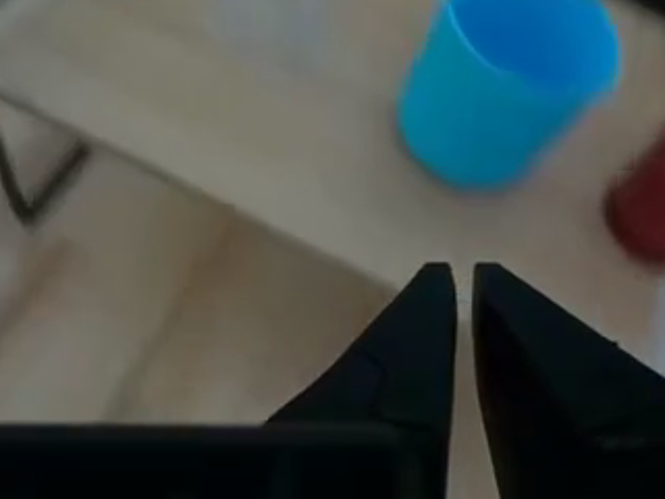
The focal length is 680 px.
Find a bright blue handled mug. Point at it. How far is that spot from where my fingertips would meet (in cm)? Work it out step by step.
Where the fingertips would meet: pixel (467, 303), depth ≈ 11.0 cm
Bright blue handled mug: pixel (528, 11), depth ≈ 34.1 cm
Ahead = object depth - fingertip depth = 34.1 - 11.0 = 23.1 cm
Right of the fingertips ≈ 5.2 cm
Down from the fingertips ≈ -10.7 cm
Total distance = √(ahead² + right² + down²) = √(23.1² + 5.2² + (-10.7)²) = 26.0 cm
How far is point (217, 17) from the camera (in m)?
0.37
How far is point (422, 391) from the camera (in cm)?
6.5
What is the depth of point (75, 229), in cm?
42.7
